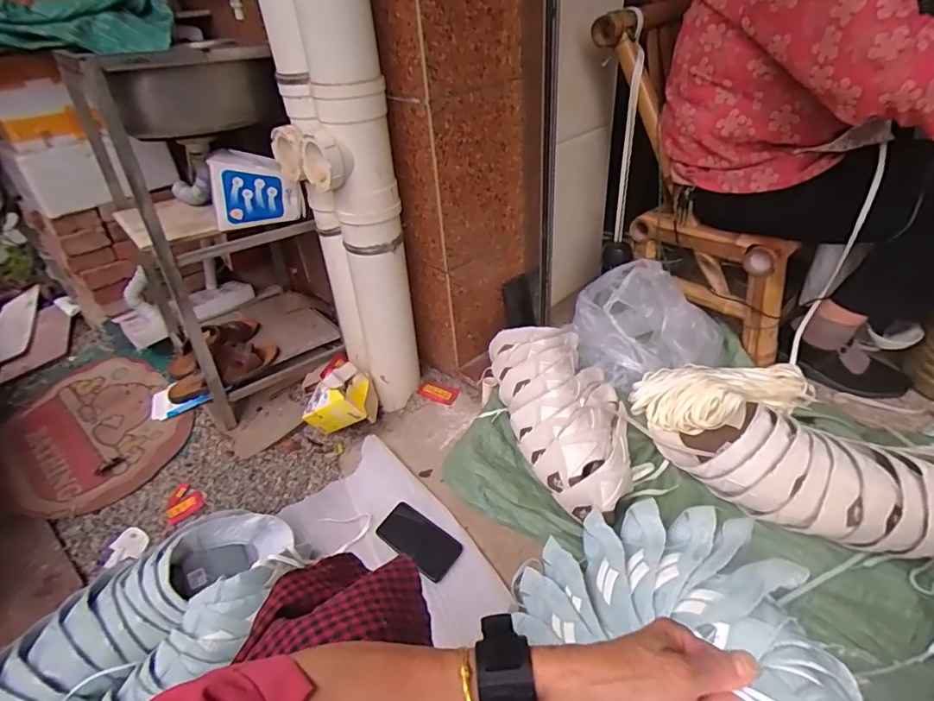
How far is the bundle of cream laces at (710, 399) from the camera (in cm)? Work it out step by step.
Opposite edges: (630, 409), (808, 383)
True size across the line of sight ≈ 32.1 cm
Size in the image = √((808 - 630)² + (409 - 383)²) = 180 px
Focal length ≈ 510 px
Depth = focal length · true size / size in the image = 510 · 32.1 / 180 = 91.0 cm
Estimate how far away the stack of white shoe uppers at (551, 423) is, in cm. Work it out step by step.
Opposite edges: (531, 326), (604, 512)
True size across the line of sight ≈ 35.3 cm
Size in the image = √((604 - 531)² + (512 - 326)²) = 200 px
Depth = focal length · true size / size in the image = 510 · 35.3 / 200 = 90.0 cm
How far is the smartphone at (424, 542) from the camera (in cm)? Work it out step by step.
Opposite edges: (387, 514), (451, 567)
True size across the line of sight ≈ 14.4 cm
Size in the image = √((451 - 387)² + (567 - 514)²) = 83 px
Depth = focal length · true size / size in the image = 510 · 14.4 / 83 = 88.5 cm
